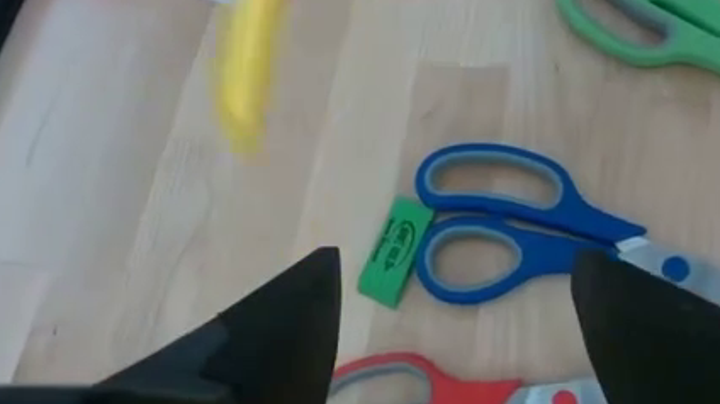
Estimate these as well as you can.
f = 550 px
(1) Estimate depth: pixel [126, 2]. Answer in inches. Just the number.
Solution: 14.6
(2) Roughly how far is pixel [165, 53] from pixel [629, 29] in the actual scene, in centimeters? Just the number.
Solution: 26.6
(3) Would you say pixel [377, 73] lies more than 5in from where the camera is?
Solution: yes
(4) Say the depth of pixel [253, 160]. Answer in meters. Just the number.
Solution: 0.300
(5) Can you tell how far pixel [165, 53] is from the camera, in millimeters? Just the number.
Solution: 345
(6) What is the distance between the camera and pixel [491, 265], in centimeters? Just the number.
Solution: 24.2
